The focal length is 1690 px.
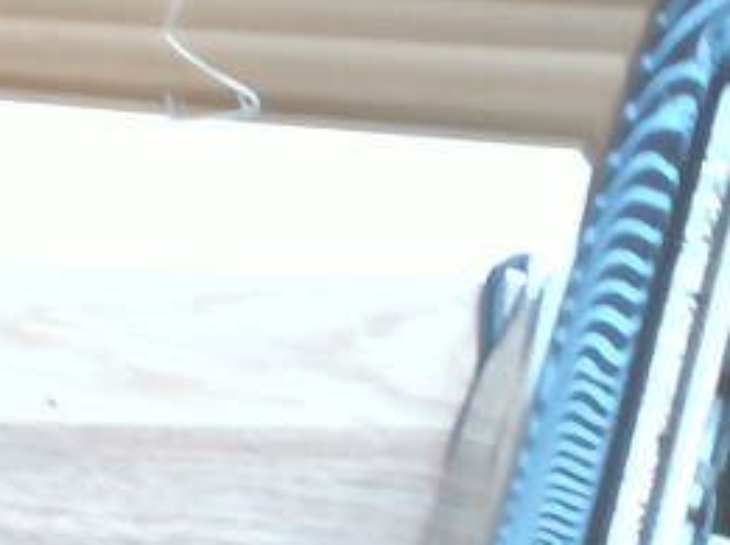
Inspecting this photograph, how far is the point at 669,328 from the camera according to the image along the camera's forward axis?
0.26 m

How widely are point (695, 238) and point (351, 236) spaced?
0.18 metres

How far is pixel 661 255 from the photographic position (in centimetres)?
26.1

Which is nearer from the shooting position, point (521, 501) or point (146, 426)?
point (521, 501)

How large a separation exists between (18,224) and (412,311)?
0.332 ft

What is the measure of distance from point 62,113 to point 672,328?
233 mm

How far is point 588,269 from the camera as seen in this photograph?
25.9 cm

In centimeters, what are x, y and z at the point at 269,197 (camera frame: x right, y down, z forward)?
(-2.5, -2.0, 44.2)

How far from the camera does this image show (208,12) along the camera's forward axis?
0.44 meters

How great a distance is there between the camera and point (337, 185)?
17.59 inches

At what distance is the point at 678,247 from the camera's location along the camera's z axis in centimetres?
26.2

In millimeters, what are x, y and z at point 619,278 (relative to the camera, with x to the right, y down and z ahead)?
(39, 1, 258)

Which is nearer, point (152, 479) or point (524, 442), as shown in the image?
point (524, 442)

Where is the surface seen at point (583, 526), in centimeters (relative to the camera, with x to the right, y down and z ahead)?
(3.1, 3.6, 23.7)

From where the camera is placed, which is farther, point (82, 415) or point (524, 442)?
point (82, 415)

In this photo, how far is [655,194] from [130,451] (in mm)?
174

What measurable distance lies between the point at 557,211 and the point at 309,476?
10.6 cm

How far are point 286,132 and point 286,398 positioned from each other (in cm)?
8.0

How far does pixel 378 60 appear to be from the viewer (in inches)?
17.80

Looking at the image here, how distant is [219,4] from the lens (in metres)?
0.44

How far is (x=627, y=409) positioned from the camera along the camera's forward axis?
24.7cm
